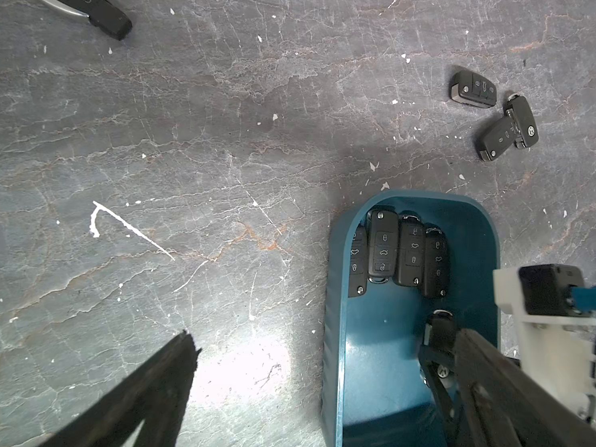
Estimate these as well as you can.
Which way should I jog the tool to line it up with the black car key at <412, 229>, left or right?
right
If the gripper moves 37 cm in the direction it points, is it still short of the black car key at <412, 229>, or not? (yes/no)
no
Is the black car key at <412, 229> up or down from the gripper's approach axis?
down
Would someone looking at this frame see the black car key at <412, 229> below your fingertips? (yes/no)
no
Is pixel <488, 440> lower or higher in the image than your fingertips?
lower
